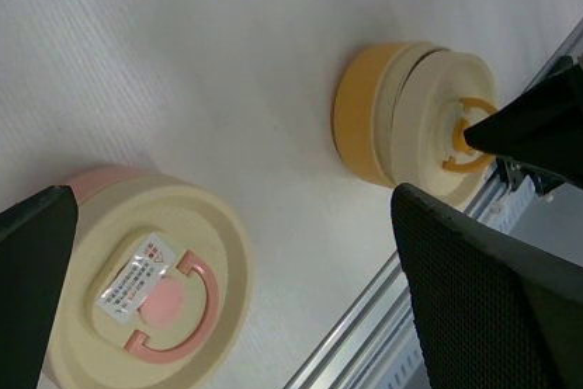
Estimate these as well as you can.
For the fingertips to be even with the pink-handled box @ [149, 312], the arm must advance 2 centimetres.
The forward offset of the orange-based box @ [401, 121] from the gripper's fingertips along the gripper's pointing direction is 16 centimetres.
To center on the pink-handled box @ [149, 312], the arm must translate left.
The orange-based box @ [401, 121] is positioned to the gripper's right.
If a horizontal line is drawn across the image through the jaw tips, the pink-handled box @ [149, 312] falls below it.
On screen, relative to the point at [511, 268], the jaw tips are higher.
